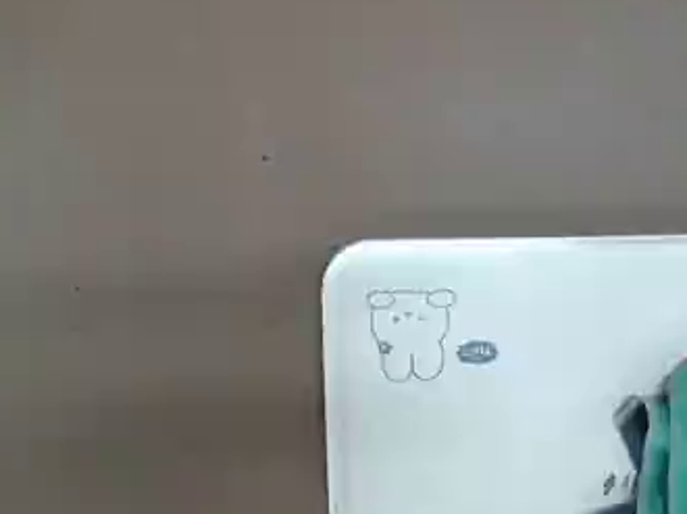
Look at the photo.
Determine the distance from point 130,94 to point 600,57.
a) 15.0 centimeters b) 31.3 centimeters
b

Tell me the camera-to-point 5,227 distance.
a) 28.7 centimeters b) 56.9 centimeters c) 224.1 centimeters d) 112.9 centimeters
b

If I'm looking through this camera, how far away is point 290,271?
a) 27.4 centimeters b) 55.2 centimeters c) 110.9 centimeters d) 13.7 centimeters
b

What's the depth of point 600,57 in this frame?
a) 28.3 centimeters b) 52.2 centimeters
b

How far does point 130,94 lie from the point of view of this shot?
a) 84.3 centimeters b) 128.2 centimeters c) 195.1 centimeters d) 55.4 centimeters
d

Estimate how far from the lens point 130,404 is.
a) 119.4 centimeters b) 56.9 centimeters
b

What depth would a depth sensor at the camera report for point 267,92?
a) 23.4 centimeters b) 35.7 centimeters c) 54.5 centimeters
c

